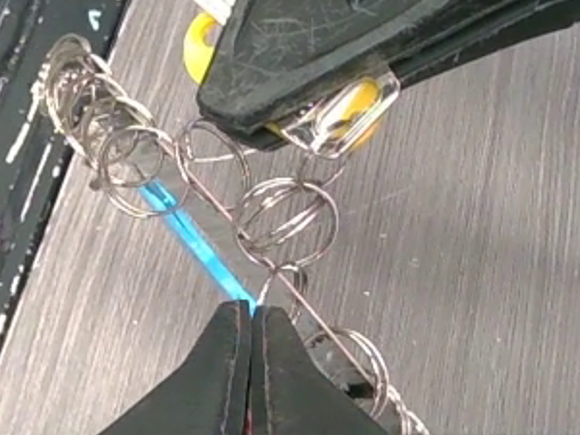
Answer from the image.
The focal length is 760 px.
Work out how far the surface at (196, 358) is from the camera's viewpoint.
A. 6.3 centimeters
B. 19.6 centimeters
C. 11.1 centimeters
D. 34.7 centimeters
C
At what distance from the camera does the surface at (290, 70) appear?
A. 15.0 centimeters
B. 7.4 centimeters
A
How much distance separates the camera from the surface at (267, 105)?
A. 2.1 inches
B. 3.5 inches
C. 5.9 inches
C
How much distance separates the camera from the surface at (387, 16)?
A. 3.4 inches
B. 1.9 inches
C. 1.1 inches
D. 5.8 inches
D
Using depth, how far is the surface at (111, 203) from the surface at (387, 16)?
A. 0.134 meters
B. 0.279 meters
B
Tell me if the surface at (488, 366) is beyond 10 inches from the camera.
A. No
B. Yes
B
